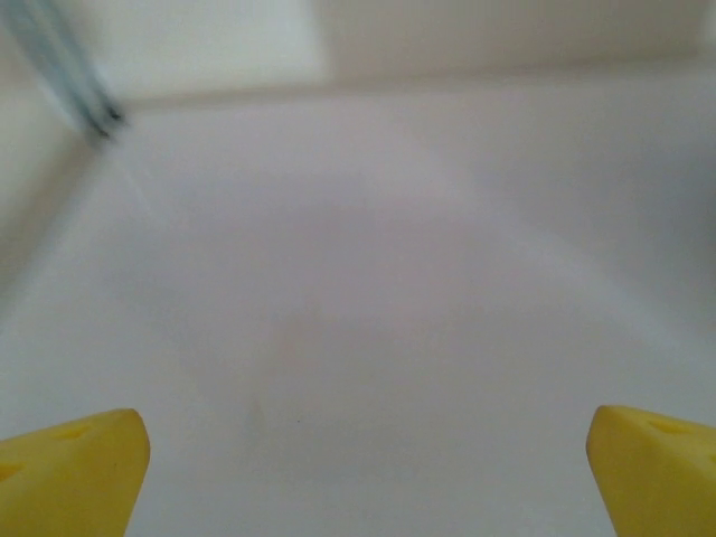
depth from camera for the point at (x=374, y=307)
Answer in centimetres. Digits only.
25.1
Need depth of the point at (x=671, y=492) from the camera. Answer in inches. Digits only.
2.7
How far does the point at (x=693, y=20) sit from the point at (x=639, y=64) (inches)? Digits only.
1.8
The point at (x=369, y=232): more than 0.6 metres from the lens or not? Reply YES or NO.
NO
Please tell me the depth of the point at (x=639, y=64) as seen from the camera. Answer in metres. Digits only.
0.391
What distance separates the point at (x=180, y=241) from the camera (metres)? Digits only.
0.306
